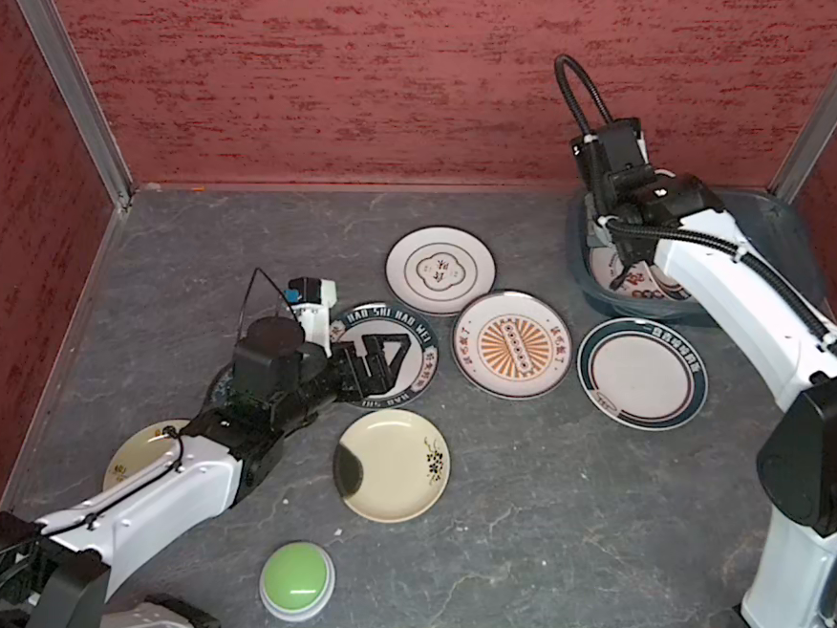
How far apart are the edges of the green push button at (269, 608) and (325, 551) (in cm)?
8.5
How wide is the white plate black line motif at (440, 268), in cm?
17.8
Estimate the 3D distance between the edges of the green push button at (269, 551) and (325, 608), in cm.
9.3
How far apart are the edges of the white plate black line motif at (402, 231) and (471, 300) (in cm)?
16.8
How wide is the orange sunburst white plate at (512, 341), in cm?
17.8
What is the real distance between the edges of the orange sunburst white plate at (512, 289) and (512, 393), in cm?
16.5
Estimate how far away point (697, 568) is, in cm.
83.6
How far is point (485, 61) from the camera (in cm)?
107.2
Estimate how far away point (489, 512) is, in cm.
87.7
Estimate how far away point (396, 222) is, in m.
1.205
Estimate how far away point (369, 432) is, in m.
0.925
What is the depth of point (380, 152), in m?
1.220
